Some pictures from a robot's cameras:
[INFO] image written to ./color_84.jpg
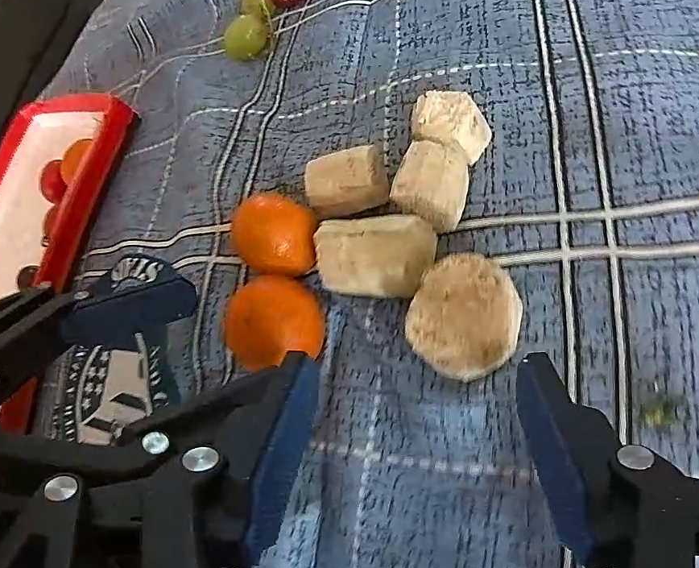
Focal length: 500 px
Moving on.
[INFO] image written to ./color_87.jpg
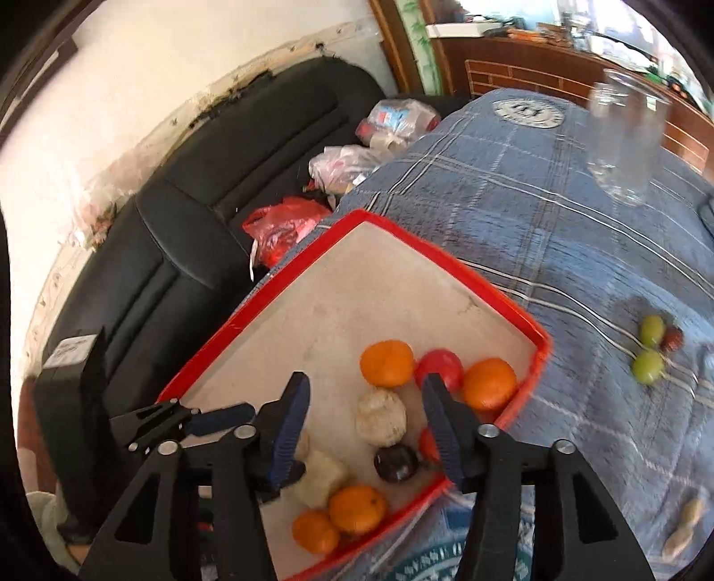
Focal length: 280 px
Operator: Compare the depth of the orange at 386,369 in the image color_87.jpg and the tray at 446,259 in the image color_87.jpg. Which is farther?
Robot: The tray.
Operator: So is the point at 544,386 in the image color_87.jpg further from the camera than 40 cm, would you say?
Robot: no
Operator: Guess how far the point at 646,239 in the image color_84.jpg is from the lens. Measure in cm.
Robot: Its depth is about 13.7 cm.
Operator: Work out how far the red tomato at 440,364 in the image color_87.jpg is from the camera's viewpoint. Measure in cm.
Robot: Depth: 15.7 cm.
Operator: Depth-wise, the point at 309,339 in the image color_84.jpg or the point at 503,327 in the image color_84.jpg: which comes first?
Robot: Should be the point at 503,327 in the image color_84.jpg.
